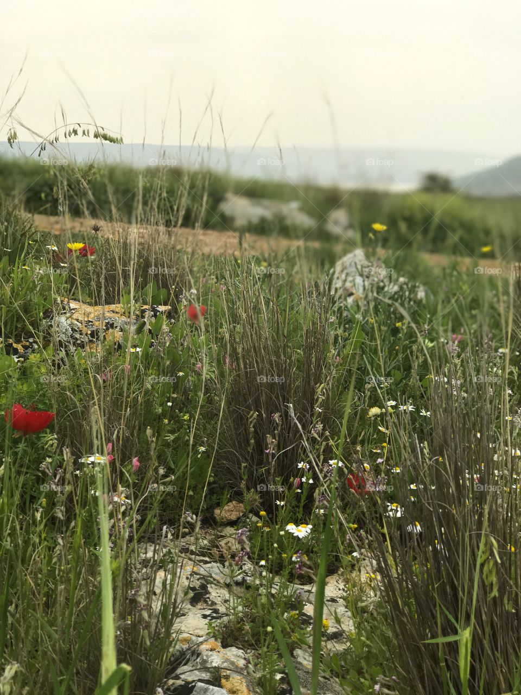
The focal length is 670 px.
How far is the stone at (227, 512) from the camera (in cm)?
264.1
